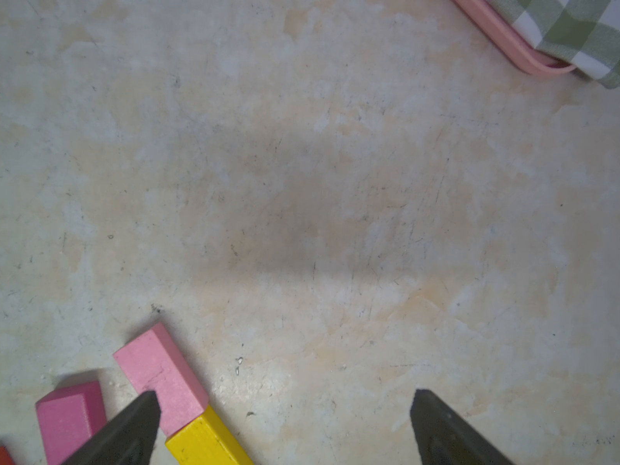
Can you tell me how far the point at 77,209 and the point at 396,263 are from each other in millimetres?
214

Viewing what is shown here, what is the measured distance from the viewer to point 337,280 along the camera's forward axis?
0.184 meters

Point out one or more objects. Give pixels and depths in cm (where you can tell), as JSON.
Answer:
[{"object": "pink block", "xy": [163, 379], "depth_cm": 14.9}, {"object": "green checked cloth", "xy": [605, 36]}]

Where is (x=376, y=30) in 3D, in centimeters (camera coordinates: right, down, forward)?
(4.5, -13.0, 19.0)

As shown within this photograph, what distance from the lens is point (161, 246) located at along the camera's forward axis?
0.161 meters

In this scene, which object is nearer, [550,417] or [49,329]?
[49,329]

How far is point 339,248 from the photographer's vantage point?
0.185m

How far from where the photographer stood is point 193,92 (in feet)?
0.545

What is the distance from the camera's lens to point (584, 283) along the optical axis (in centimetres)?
22.4

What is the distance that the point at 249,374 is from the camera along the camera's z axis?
172 mm

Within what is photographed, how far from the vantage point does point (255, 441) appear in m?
0.173

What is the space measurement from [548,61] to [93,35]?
306mm

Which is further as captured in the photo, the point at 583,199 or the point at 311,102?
the point at 583,199

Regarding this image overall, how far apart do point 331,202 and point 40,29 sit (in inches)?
8.05

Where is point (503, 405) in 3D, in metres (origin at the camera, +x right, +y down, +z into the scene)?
(0.149, 0.125, 0.210)

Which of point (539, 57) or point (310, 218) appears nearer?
point (310, 218)

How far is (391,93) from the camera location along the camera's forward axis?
0.632 ft

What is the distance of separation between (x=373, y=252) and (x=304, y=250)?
0.164 feet
